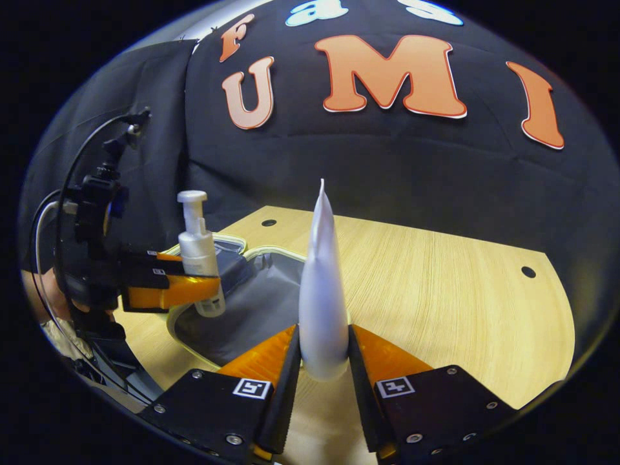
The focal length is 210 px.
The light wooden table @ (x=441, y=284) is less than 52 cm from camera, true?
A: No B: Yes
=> B
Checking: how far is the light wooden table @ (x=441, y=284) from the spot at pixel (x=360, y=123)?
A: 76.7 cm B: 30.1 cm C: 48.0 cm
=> C
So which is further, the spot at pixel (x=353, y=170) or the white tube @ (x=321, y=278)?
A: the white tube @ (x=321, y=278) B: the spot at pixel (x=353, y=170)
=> B
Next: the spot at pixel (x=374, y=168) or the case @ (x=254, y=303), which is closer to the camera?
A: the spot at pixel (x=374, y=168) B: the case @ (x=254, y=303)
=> B
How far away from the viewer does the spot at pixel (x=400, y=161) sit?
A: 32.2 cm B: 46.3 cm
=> B
